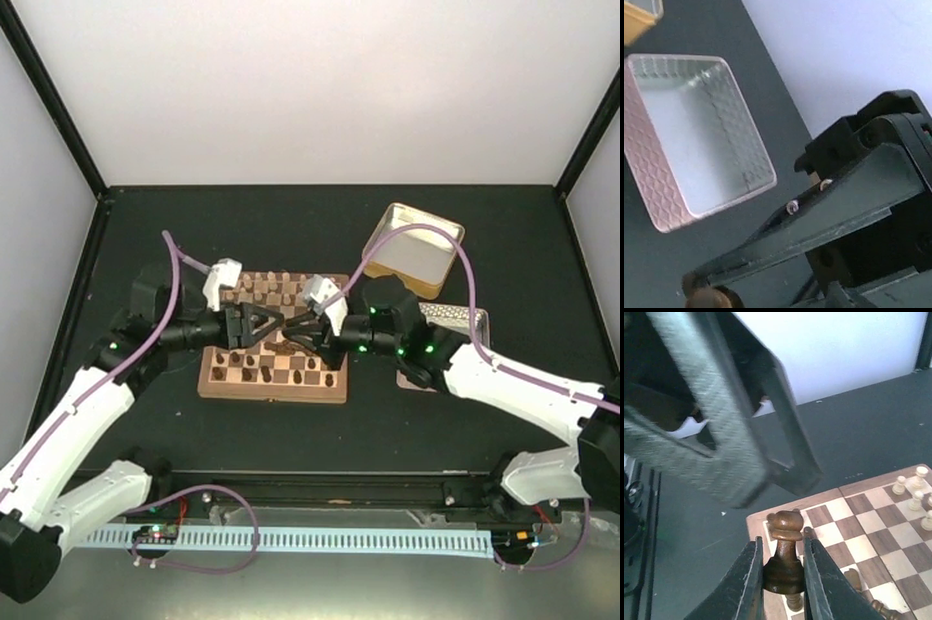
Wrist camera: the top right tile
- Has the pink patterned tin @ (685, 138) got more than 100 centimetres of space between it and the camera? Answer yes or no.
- no
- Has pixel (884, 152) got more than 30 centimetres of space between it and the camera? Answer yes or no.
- no
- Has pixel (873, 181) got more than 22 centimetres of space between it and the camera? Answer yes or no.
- no
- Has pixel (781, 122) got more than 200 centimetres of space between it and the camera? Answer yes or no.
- no
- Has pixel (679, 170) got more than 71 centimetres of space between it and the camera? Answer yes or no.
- no
